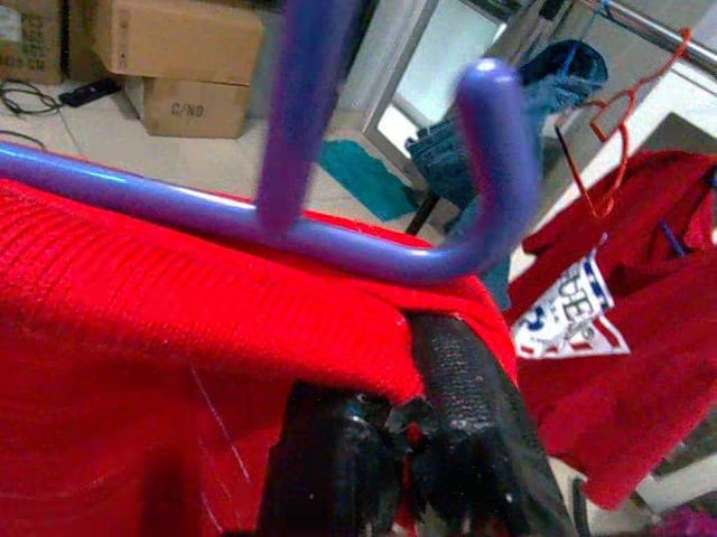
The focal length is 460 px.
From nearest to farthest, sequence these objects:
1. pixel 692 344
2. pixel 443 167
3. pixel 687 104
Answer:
1. pixel 692 344
2. pixel 443 167
3. pixel 687 104

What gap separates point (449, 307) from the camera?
71 millimetres

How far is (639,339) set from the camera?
49.2 cm

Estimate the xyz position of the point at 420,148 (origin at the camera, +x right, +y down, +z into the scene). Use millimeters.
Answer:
(87, -159, 632)

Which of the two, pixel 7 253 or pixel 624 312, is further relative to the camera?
pixel 624 312

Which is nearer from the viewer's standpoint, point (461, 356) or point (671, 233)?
point (461, 356)

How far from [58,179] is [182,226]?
20mm

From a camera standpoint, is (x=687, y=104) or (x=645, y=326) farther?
(x=687, y=104)

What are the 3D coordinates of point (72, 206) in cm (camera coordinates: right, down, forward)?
(-4.0, -0.8, 6.3)

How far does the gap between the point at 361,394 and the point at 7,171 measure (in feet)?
0.196

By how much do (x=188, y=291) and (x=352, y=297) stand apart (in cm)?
2.1

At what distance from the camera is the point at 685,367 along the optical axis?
432mm

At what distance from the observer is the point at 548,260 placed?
2.230 ft

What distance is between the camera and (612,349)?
0.519 m

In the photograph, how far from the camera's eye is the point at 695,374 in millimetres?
422

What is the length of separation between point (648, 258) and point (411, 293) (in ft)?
1.909

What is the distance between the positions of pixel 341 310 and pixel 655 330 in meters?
0.529

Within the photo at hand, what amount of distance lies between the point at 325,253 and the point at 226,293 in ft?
0.047

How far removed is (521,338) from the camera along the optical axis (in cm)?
63.4

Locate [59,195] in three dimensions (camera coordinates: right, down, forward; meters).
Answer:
(-0.044, -0.010, 0.066)

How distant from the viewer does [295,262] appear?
64mm

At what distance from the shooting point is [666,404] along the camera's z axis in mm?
440

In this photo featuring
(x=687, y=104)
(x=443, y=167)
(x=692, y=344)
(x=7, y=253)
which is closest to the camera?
(x=7, y=253)
